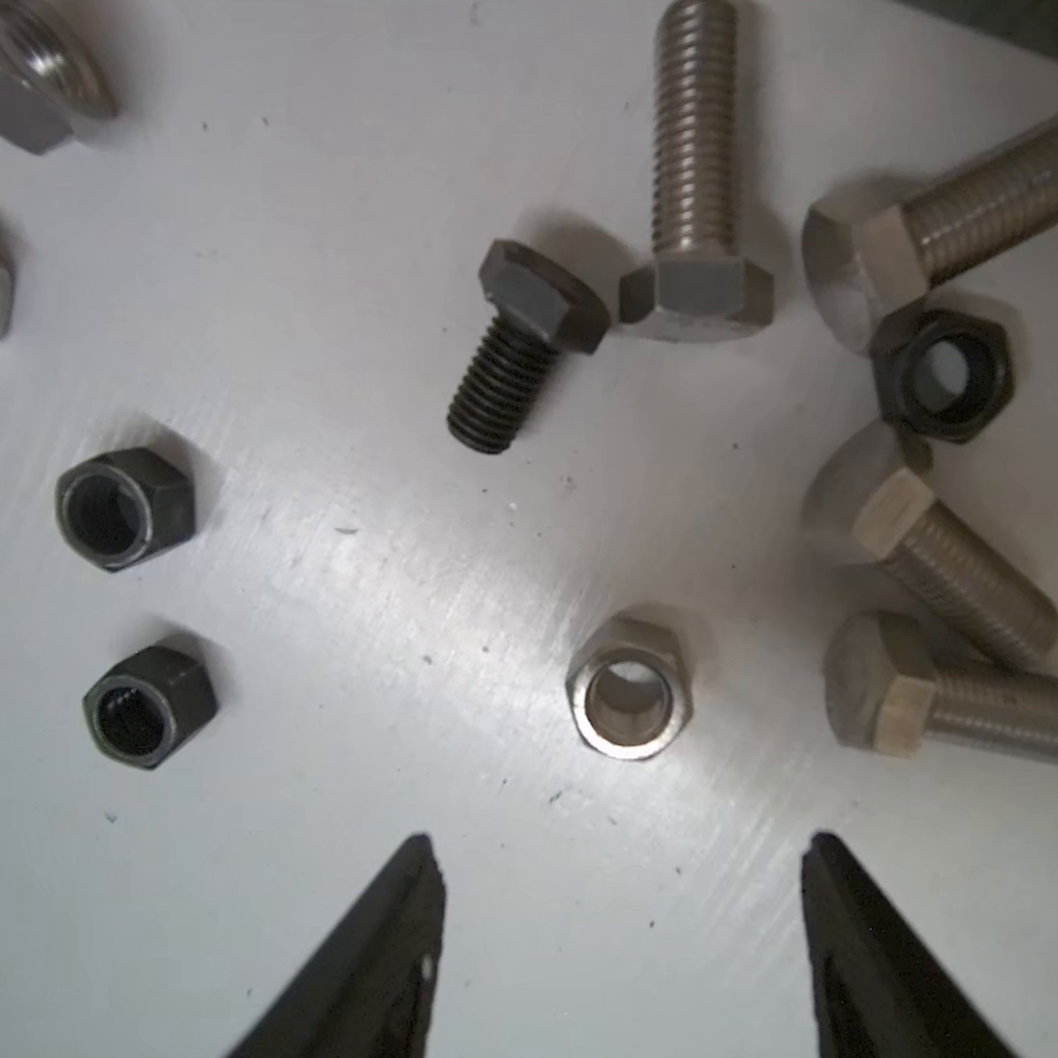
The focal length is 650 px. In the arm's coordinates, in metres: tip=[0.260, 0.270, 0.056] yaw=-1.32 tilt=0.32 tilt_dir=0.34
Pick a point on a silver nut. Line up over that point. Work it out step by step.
Silver nut: pixel (630, 684)
Spot straight below the gripper: (617, 753)
Offset right in the image ≈ 0.002 m
Offset up in the image ≈ 0.011 m
Image right, in the arm's axes = (cos(yaw), sin(yaw)) = (cos(-1.32), sin(-1.32)) = (0.248, -0.969)
Image up, in the arm's axes = (-sin(yaw), cos(yaw)) = (0.969, 0.248)
Move = offset right × image right + offset up × image up = 0.002 × (0.248, -0.969) + 0.011 × (0.969, 0.248) = (0.011, 0.001) m
New position = tip + move = (0.260, 0.270) + (0.011, 0.001) = (0.271, 0.271) m
Distance to move = √(0.011² + 0.001²) = 0.011 m
Lined up already (within 0.02 m)? 0.011 < 0.02, so yes
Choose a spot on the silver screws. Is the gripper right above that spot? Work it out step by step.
Silver screws: pixel (976, 705)
Spot straight below the gripper: (617, 753)
Offset right in the image ≈ 0.067 m
Offset up in the image ≈ 0.014 m
Image right, in the arm's axes = (cos(yaw), sin(yaw)) = (cos(-1.32), sin(-1.32)) = (0.248, -0.969)
Image up, in the arm's axes = (-sin(yaw), cos(yaw)) = (0.969, 0.248)
Move = offset right × image right + offset up × image up = 0.067 × (0.248, -0.969) + 0.014 × (0.969, 0.248) = (0.030, -0.061) m
New position = tip + move = (0.260, 0.270) + (0.030, -0.061) = (0.290, 0.209) m
Distance to move = √(0.030² + (-0.061)²) = 0.068 m
Lined up (within 0.02 m)? 0.068 ≥ 0.02, so no
